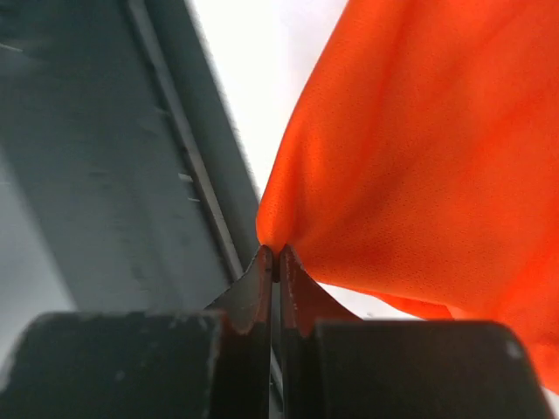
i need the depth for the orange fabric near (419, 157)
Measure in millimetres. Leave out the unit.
162

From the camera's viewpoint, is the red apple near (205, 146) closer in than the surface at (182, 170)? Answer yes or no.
not in the image

